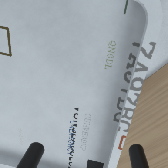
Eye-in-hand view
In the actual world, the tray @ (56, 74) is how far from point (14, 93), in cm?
4.5 cm
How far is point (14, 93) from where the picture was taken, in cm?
13.9 cm
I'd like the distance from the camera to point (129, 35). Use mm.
95 mm
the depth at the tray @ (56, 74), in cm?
12.1 cm
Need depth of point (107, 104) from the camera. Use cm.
12.0 cm
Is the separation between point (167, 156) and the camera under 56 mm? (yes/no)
no
